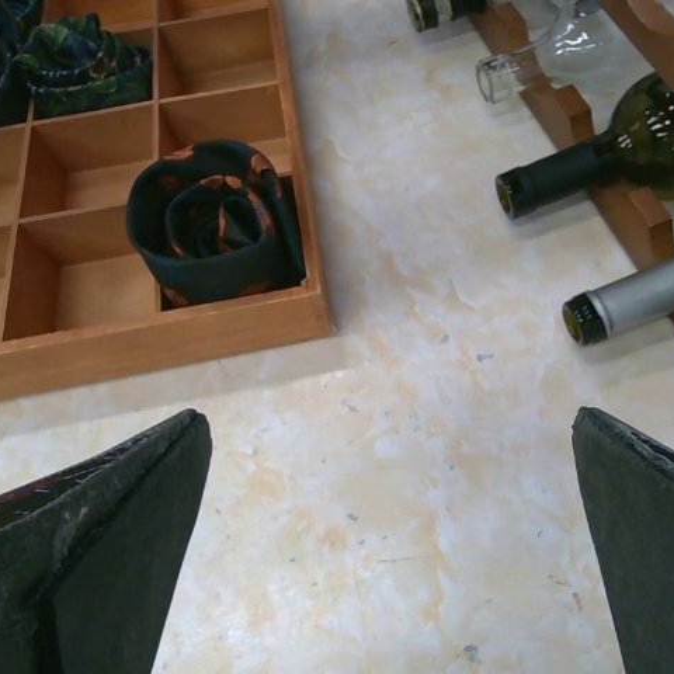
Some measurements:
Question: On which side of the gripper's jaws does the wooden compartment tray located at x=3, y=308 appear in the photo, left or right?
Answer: left

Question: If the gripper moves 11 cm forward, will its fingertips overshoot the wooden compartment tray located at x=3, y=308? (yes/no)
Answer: no

